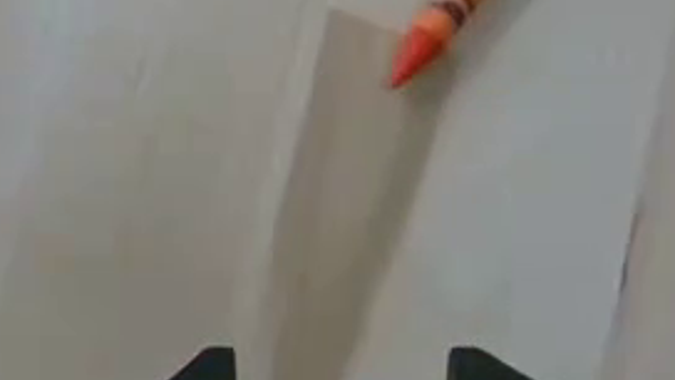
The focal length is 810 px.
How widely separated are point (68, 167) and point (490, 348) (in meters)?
0.10

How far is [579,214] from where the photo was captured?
7.42 inches

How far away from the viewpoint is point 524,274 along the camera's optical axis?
0.601ft

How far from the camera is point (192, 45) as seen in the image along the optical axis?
163mm

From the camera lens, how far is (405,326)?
0.568 feet

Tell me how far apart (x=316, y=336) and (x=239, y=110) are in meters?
0.05

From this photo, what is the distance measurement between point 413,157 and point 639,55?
6.3 centimetres

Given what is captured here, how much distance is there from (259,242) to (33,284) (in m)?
0.04

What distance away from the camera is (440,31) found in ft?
0.57

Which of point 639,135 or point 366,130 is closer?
point 366,130

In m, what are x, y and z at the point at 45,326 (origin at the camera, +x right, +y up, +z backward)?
(-0.056, -0.026, -0.150)

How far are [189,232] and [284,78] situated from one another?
0.123ft

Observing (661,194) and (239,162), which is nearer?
(239,162)

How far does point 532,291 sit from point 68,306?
10.1cm

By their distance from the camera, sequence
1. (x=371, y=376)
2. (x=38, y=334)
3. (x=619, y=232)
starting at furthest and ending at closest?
(x=619, y=232) > (x=371, y=376) > (x=38, y=334)

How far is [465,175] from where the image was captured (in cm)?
18.0

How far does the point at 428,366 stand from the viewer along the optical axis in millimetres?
174

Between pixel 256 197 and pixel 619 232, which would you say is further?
pixel 619 232

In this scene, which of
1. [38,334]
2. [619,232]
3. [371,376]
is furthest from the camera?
[619,232]

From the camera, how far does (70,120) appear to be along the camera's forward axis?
15.4cm

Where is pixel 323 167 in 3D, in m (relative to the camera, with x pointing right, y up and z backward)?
(-0.003, 0.004, -0.170)

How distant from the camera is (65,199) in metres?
0.15

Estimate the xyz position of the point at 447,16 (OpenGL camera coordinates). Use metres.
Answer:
(0.023, 0.036, -0.174)
